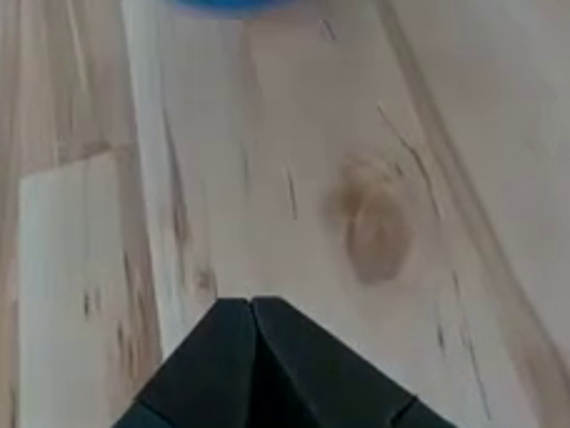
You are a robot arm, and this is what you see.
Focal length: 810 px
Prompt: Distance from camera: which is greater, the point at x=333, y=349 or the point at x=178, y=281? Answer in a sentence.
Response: Of the point at x=333, y=349 and the point at x=178, y=281, the more remote from the camera is the point at x=178, y=281.

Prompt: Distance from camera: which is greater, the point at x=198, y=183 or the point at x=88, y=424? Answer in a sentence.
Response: Of the point at x=198, y=183 and the point at x=88, y=424, the more remote from the camera is the point at x=198, y=183.

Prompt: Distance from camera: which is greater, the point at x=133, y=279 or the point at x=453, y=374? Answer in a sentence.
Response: Of the point at x=133, y=279 and the point at x=453, y=374, the more remote from the camera is the point at x=133, y=279.

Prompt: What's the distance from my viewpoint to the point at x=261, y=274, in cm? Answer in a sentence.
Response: From the lens, the point at x=261, y=274 is about 23.1 cm away.

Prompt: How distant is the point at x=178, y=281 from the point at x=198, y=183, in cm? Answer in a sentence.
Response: Between the point at x=198, y=183 and the point at x=178, y=281, the distance is 3.4 cm.

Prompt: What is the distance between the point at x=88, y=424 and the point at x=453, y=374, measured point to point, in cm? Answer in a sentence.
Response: The vector from the point at x=88, y=424 to the point at x=453, y=374 has a length of 9.7 cm.

